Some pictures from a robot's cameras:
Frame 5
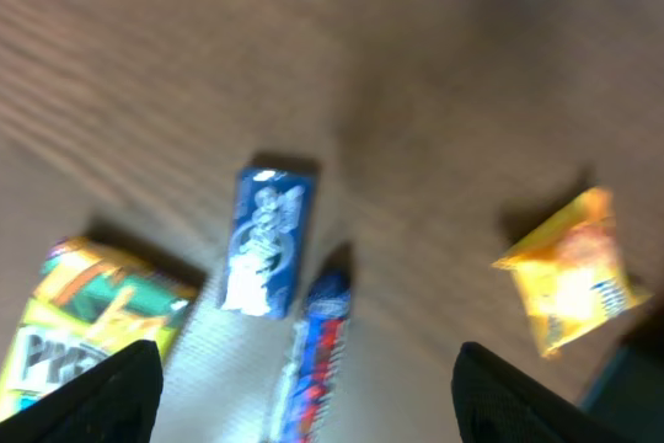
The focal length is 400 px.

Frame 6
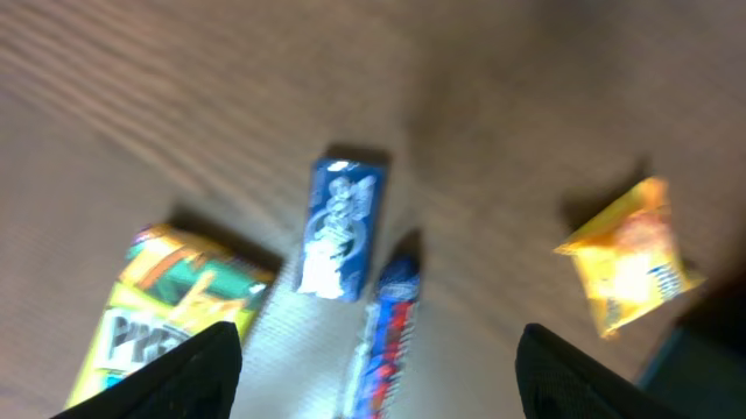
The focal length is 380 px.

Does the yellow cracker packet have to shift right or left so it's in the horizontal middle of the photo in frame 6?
left
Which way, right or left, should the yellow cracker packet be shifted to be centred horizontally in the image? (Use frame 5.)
left
